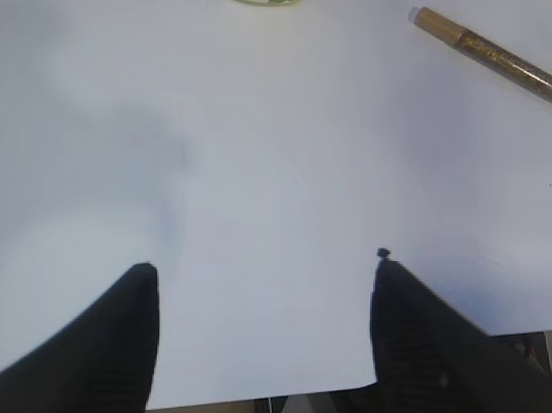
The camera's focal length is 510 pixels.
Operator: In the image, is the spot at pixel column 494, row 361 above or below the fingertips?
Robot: Below
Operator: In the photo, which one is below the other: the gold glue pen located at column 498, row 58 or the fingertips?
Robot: The fingertips
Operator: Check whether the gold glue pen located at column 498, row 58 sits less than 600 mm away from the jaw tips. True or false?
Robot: True
